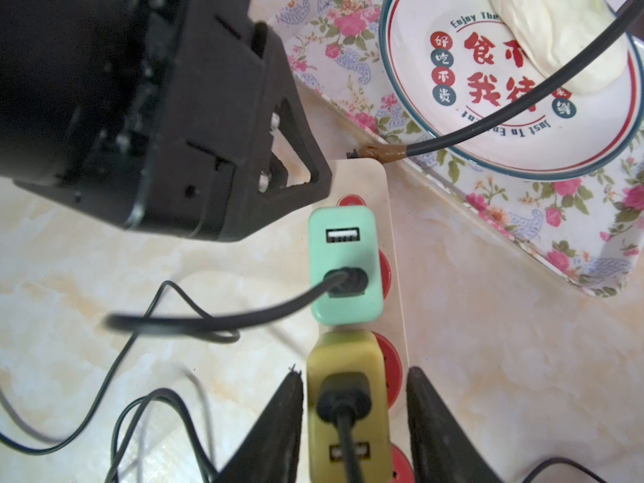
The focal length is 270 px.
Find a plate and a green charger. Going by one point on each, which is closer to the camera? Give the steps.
Plate: pixel (459, 67), depth ≈ 21.8 cm
Green charger: pixel (341, 227), depth ≈ 10.0 cm
Compare the depths: 10.0 < 21.8
Answer: green charger
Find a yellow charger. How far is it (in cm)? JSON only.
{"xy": [346, 371], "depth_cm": 8.3}
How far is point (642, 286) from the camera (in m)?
0.191
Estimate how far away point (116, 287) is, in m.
0.166
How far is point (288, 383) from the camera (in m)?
0.085
